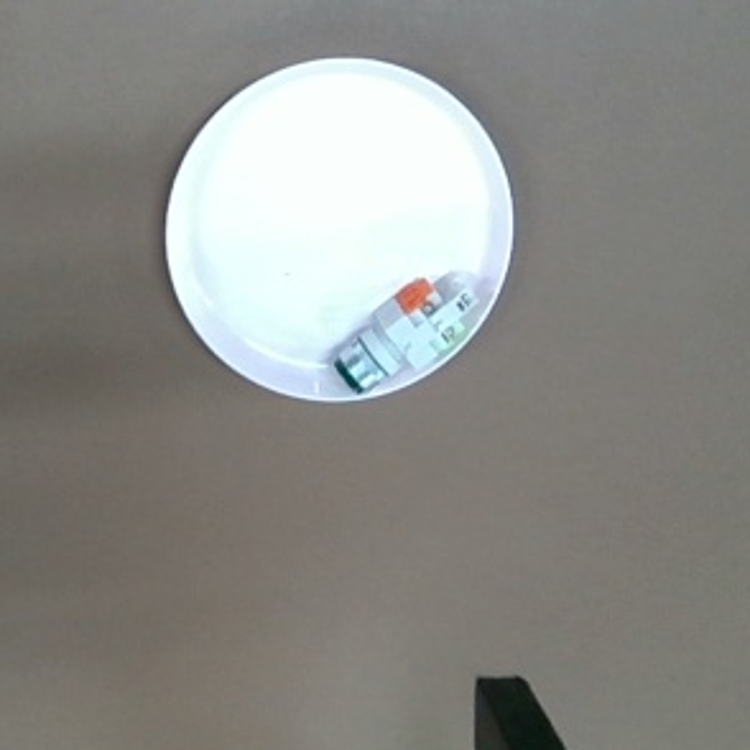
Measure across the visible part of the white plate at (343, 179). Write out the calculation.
True span ~ 18.4 cm
Edge pixels: (195, 325), (484, 133)
Span in the image = sqrt((484 - 195)**2 + (325 - 133)**2) = 347 px
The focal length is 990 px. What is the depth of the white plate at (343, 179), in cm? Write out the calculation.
Depth = focal length * true span / span in the image = 990 * 18.4 / 347 = 52.5 cm
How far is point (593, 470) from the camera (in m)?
0.589
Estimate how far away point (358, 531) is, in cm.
59.6
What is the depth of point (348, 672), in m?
0.625
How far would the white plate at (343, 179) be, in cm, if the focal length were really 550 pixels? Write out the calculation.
Depth = focal length * true span / span in the image = 550 * 18.4 / 347 = 29.2 cm
